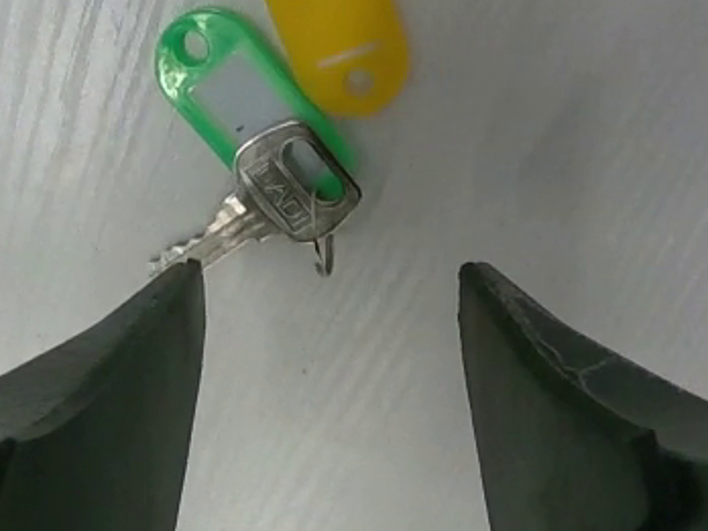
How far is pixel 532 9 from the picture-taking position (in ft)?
0.47

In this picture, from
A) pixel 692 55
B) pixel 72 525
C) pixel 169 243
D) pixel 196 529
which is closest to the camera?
pixel 72 525

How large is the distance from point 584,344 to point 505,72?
0.07 metres

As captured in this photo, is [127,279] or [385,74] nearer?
[385,74]

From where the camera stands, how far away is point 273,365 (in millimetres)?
181

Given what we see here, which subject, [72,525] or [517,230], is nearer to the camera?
[72,525]

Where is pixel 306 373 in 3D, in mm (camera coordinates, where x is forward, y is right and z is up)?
(181, -11, -24)

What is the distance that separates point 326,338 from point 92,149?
0.06m

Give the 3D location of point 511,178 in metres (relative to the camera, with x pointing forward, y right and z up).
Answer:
(0.159, 0.031, 0.018)

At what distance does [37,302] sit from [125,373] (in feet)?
0.30

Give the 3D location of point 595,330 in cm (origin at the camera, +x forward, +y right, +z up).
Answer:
(17.2, 5.1, -1.4)

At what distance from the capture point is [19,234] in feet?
0.56

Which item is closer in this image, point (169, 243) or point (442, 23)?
point (442, 23)

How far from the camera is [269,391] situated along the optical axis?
0.18 metres

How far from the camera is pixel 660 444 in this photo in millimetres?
69

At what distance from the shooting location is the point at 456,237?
165mm

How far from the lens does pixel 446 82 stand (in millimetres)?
151

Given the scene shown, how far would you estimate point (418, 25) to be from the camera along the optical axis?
0.15 m

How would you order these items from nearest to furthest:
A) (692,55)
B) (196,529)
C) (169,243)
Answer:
(692,55)
(169,243)
(196,529)

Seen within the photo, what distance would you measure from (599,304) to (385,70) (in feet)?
0.22

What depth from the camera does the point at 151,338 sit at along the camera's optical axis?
10.9 centimetres

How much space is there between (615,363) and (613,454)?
0.03 m

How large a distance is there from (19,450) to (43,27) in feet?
0.36
